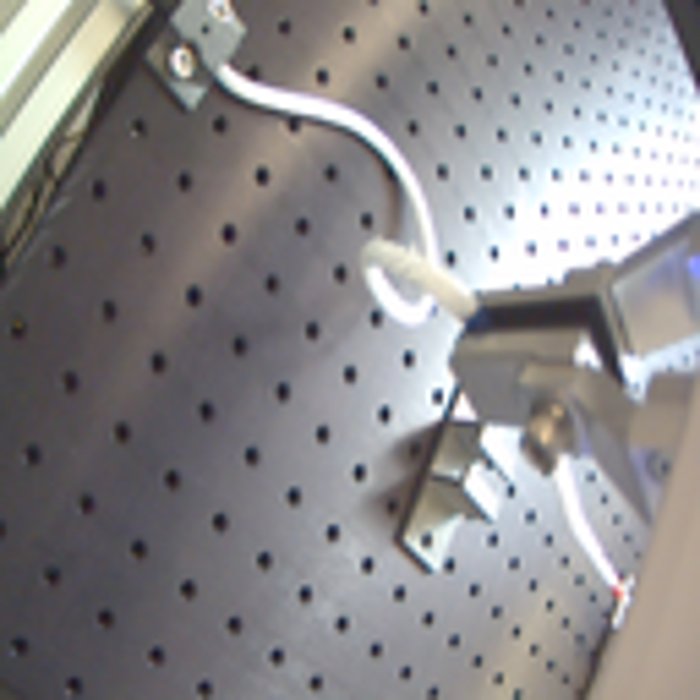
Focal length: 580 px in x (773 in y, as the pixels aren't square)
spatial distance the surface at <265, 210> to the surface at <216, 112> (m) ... 0.037
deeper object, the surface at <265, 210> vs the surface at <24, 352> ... surface at <265, 210>
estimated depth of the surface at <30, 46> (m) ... 0.140
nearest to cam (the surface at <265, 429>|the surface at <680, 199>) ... surface at <265, 429>
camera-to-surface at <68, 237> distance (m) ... 0.188
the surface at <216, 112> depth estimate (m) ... 0.221
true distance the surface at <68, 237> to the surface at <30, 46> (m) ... 0.060
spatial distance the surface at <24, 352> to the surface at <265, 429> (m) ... 0.099
